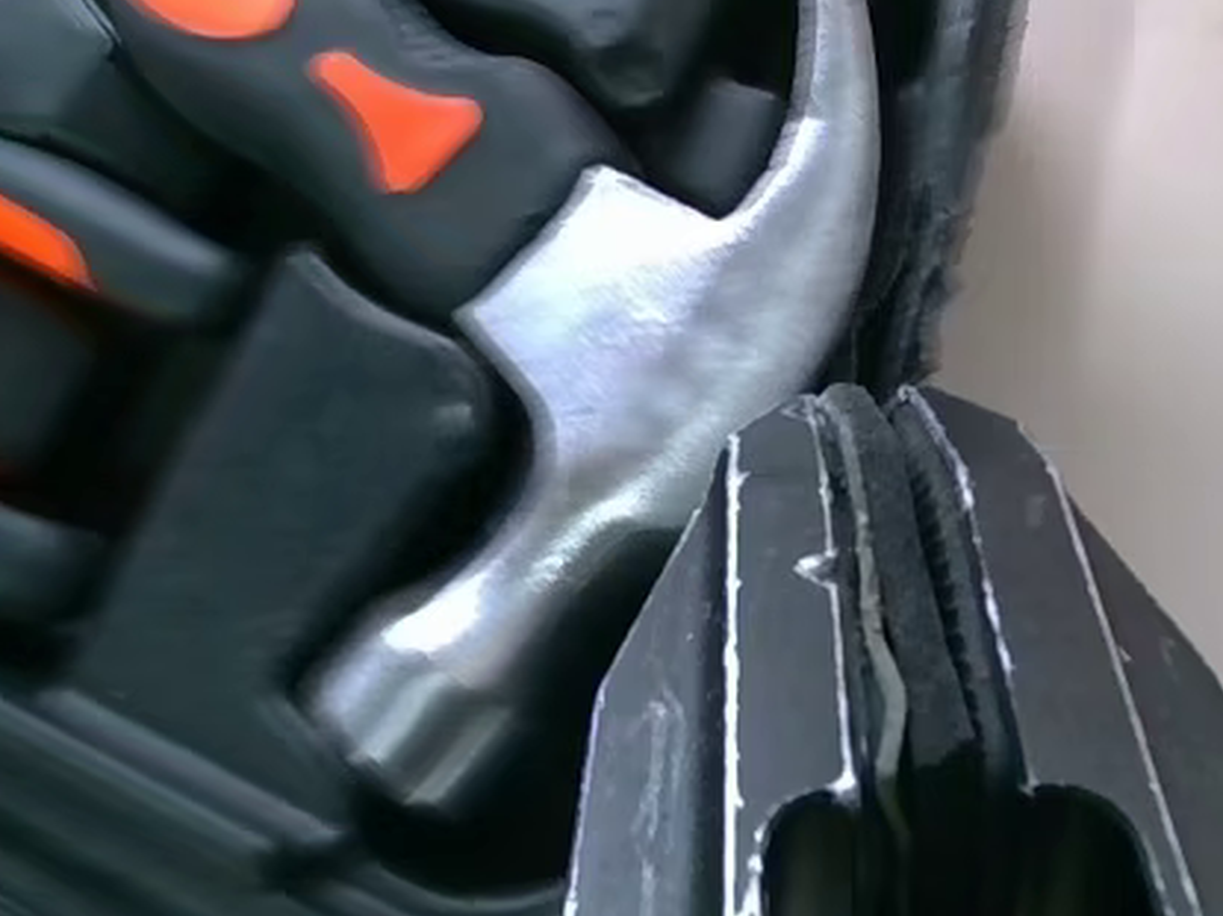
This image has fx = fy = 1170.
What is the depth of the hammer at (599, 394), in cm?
10.2
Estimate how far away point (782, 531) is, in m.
0.07
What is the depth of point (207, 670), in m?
0.10
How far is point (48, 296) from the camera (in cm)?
12.1
